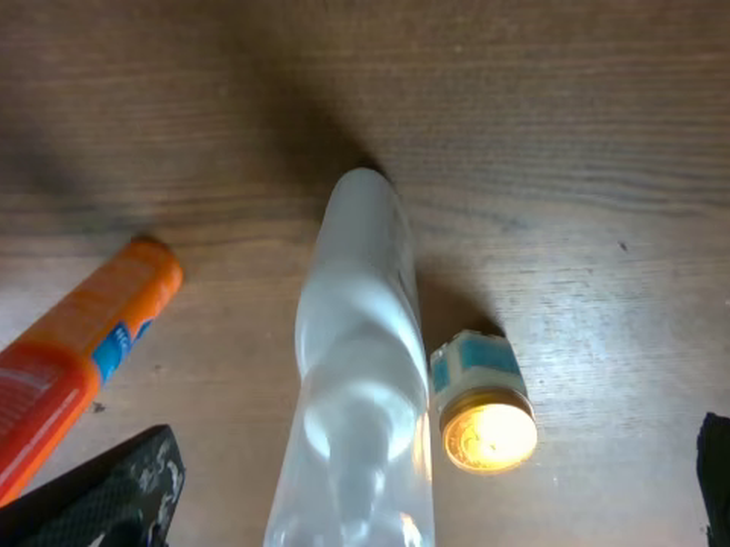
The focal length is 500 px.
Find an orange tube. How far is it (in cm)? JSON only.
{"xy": [8, 415], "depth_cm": 12.2}
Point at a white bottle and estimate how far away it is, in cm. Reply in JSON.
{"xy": [353, 499], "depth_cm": 9.0}
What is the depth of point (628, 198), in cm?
20.9
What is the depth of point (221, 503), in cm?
28.2
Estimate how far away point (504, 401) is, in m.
0.192
